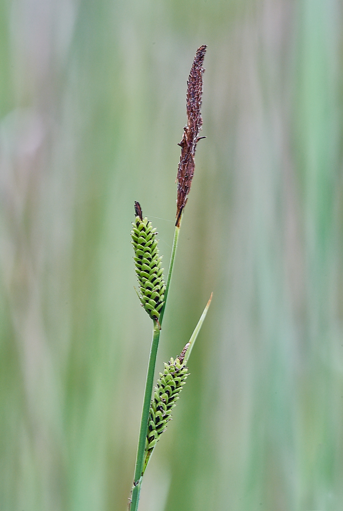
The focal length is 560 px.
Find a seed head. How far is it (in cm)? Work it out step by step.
Pixel: (190, 132)
Edge pixels: (177, 225), (201, 46)
Span in the image = √((201 − 177)² + (225 − 46)²) = 181 px
Actual span ≈ 2.7 cm
Depth = focal length × actual span ÷ span in the image = 560 × 2.7 ÷ 181 = 8.4 cm
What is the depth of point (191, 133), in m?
0.08
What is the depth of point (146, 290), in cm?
8.5
